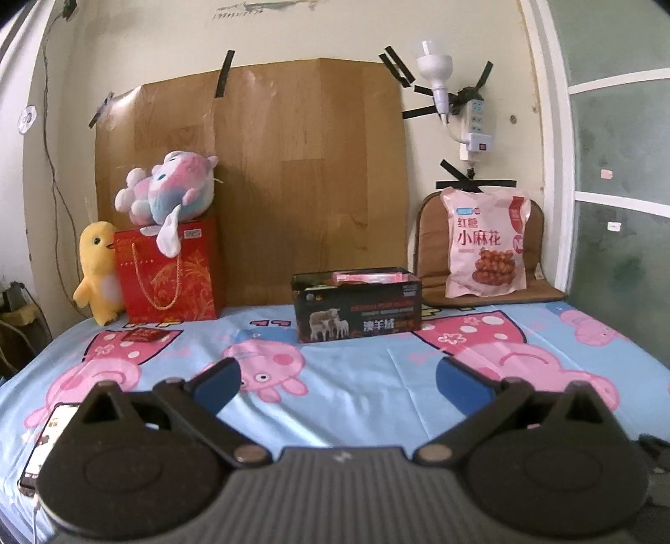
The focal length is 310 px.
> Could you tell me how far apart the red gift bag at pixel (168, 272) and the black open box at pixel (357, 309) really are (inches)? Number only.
14.4
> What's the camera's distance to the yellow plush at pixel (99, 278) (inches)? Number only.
19.7
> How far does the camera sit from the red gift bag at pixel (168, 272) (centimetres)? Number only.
52.7
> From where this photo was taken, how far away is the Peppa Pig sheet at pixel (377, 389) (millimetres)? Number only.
349
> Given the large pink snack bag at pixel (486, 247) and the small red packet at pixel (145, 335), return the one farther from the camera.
large pink snack bag
